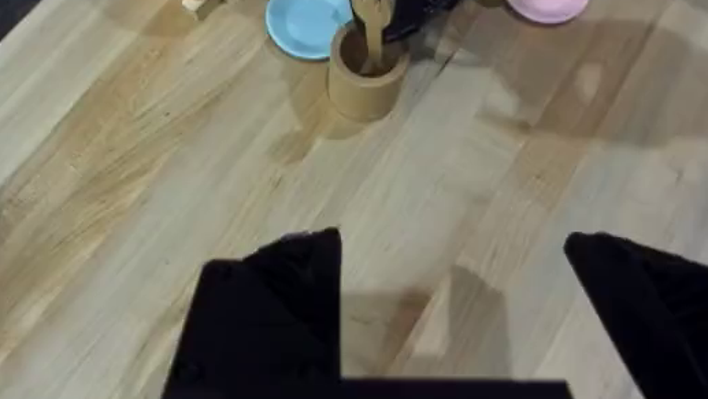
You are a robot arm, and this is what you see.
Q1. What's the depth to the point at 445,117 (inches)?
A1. 16.2

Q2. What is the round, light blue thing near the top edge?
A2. It looks like a small blue plate.

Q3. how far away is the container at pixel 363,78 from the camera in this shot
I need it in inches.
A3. 13.9

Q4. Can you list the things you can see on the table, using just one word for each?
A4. Plates, cup, utensil, block

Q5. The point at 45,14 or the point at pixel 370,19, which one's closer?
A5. point at pixel 370,19

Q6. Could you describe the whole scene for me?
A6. A pale wooden tabletop with visible grain fills most of the view, and the dark jaws of a gripper reach in from the bottom. Near the top edge are a light wooden cup with a utensil in it, a blue plate, a pink plate and something black. Most of the table is empty, with a few soft shadows across it.

